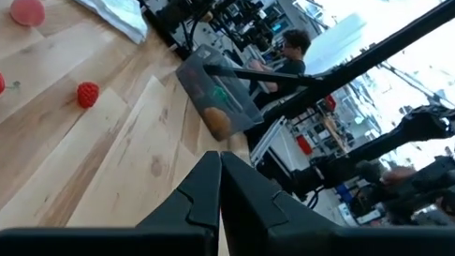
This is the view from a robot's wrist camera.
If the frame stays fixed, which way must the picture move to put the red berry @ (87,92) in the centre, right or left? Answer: Right.
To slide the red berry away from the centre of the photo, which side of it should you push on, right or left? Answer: Right.
